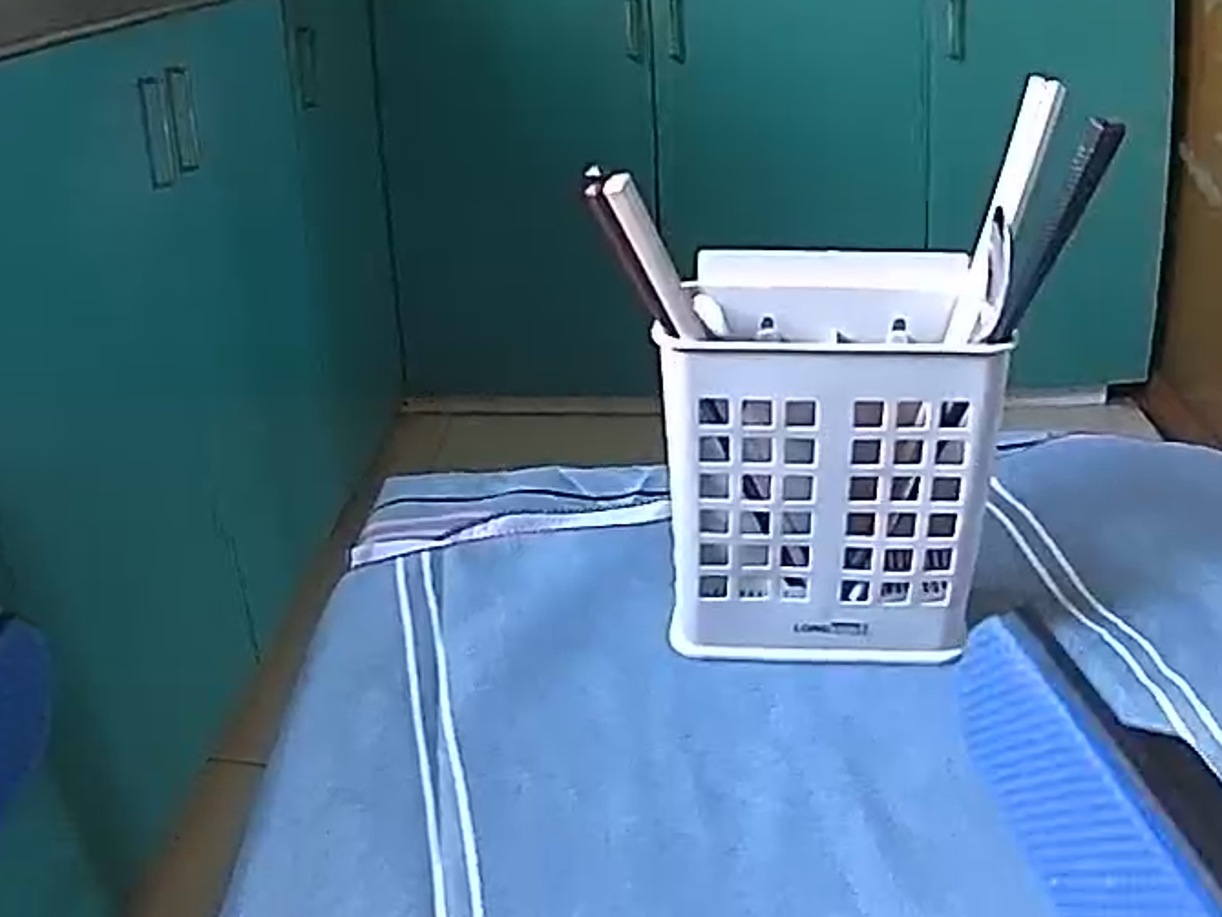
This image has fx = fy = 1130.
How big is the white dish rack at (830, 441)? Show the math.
Actual size: about 18.2 cm
Edges: (826, 661), (834, 253)
Size in the image = sqrt((834 - 826)^2 + (661 - 253)^2) = 408 px
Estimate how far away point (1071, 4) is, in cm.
151.0
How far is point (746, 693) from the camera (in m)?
0.46
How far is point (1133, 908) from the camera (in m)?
0.07
